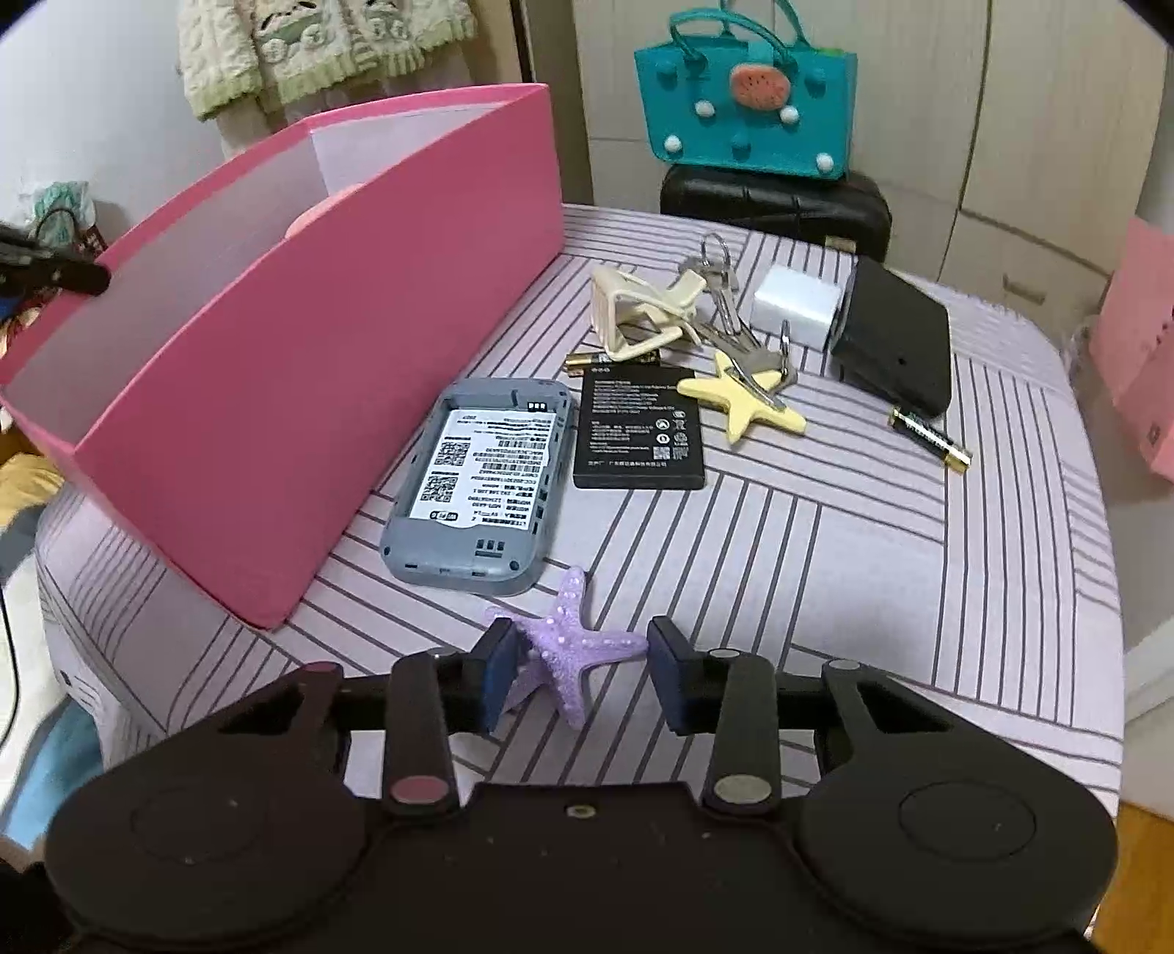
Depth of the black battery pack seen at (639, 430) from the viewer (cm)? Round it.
~22 centimetres

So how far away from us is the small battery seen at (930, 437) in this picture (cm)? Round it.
~21 centimetres

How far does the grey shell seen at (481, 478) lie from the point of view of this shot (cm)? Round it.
~21 centimetres

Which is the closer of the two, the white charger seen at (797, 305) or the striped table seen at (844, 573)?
the striped table

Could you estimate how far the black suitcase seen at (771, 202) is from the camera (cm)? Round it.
~67 centimetres

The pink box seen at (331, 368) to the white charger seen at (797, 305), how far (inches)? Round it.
~8 inches

